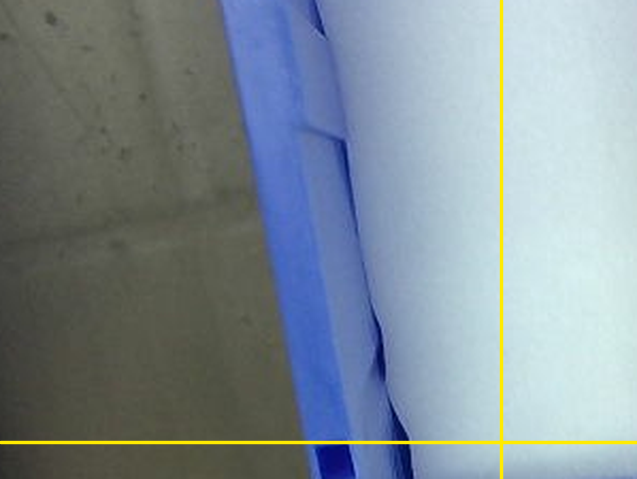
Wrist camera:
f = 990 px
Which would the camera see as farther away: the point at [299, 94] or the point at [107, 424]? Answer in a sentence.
The farther one is the point at [107, 424].

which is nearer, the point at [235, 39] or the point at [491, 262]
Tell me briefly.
The point at [235, 39].

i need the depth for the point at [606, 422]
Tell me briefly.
Estimated at 0.341 m.

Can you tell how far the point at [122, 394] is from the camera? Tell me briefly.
Roughly 0.384 m.

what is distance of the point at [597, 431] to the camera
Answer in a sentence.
The point at [597, 431] sits about 0.341 m away.

